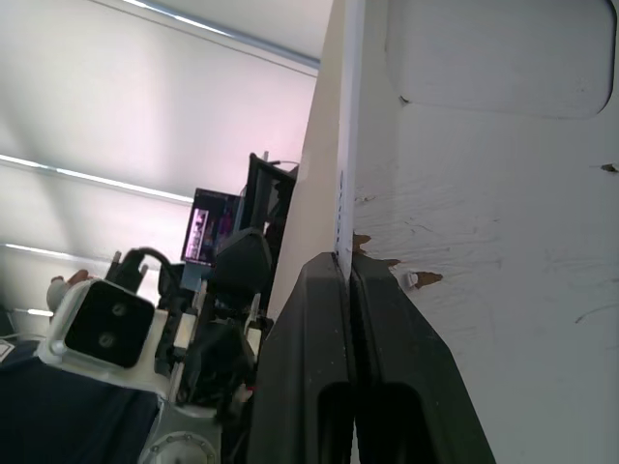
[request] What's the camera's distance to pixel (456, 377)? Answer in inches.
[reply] ~2.4 in
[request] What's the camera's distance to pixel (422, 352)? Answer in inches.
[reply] ~2.5 in
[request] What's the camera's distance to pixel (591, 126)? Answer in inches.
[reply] ~4.8 in
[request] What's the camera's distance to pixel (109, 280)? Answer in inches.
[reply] ~9.0 in
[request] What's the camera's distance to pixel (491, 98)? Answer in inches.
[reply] ~4.6 in
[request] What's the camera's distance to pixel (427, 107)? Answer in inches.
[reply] ~4.5 in
